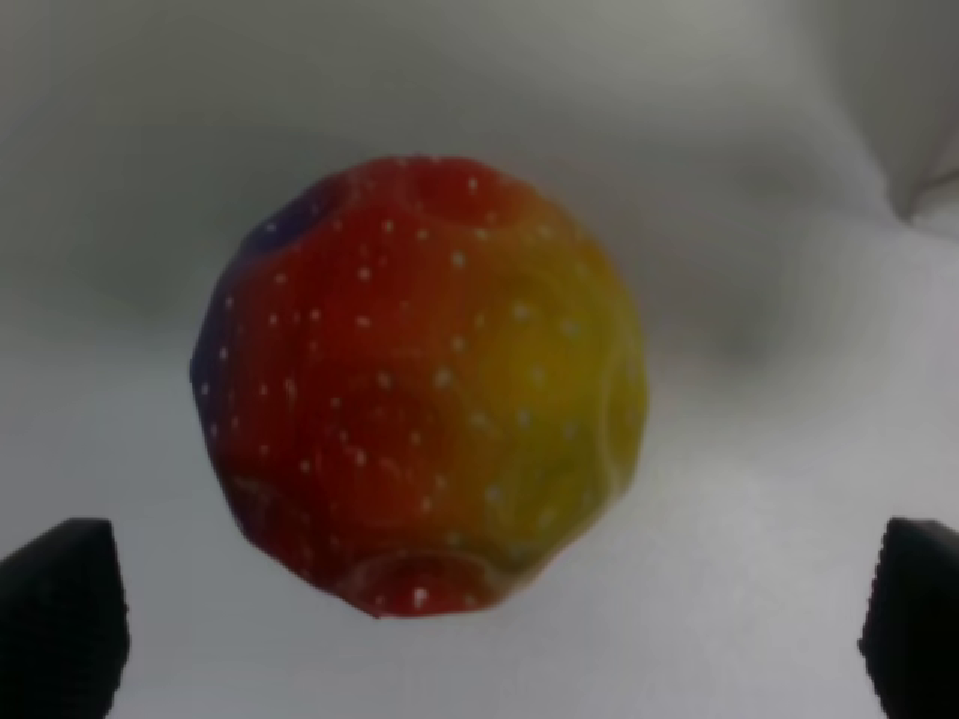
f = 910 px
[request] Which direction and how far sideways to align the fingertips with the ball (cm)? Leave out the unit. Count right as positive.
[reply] -1.0
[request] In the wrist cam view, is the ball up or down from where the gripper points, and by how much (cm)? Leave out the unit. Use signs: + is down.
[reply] -3.1
